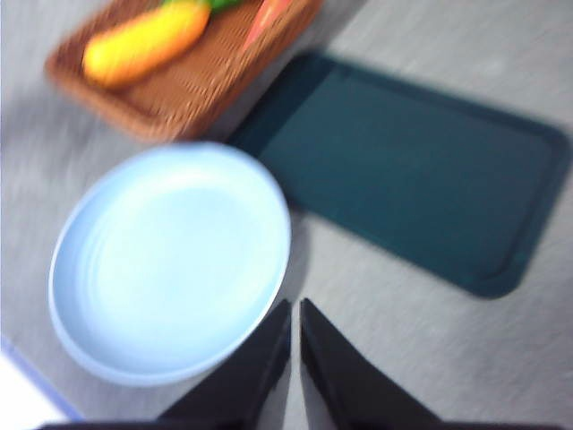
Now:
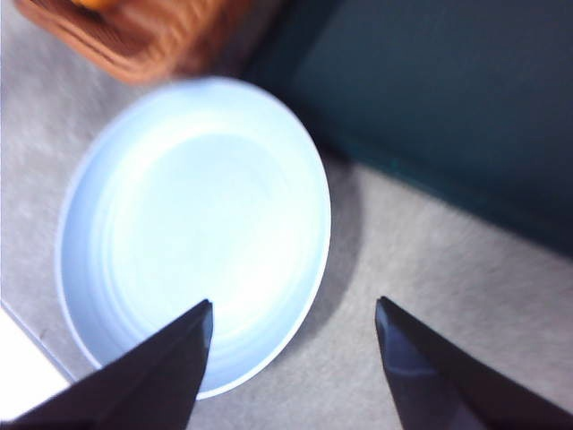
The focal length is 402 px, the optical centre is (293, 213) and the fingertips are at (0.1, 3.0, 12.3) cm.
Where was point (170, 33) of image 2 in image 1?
[176, 113]
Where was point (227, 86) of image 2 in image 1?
[217, 151]
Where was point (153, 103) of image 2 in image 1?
[154, 157]
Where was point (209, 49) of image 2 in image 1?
[202, 125]
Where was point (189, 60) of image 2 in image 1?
[188, 130]
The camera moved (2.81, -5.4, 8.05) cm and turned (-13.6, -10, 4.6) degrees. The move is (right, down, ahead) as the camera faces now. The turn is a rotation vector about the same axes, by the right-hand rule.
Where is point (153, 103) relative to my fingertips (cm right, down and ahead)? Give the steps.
Match in image 1: (154, 157)
Lens distortion: small
Corrected for the turn = (154, 157) rotated by (13.6, 10, -4.6) degrees = (215, 68)
Parallax in x = 215 - 153 = 62 px
Pixels from centre = 215 - 293 = -78 px
Depth = (focal length * move right - pixels from centre * move ahead) / parallax = (402 * 2.81 - (-78) * 8.05) / 62 = (1129.62 - (-627.9)) / 62 = 1757.52 / 62 = 28.3 cm
Right of the camera = (x - centre x) * depth / focal length = (153 - 293) * 28.3 / 402 = -9.9 cm
Down from the camera = (y - centre y) * depth / focal length = (103 - 213) * 28.3 / 402 = -7.7 cm
From the fingertips = (right, down, depth) - fingertips = (-9.9, -7.7, 28.3) - (0.1, 3.0, 12.3) = (-10.0, -10.7, 16.0) cm
Would the fingertips close on that exact spot? no
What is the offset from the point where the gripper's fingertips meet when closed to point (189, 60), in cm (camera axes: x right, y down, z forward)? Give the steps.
Match in image 1: (188, 130)
Lens distortion: small
Corrected for the turn = (188, 130) rotated by (13.6, 10, -4.6) degrees = (245, 34)
Parallax in x = 245 - 189 = 56 px
Pixels from centre = 245 - 293 = -48 px
Depth = (focal length * move right - pixels from centre * move ahead) / parallax = (402 * 2.81 - (-48) * 8.05) / 56 = (1129.62 - (-386.4)) / 56 = 1516.02 / 56 = 27.1 cm
Right of the camera = (x - centre x) * depth / focal length = (189 - 293) * 27.1 / 402 = -7.0 cm
Down from the camera = (y - centre y) * depth / focal length = (60 - 213) * 27.1 / 402 = -10.3 cm
From the fingertips = (right, down, depth) - fingertips = (-7.0, -10.3, 27.1) - (0.1, 3.0, 12.3) = (-7.1, -13.3, 14.8) cm
Would the fingertips close on that exact spot? no
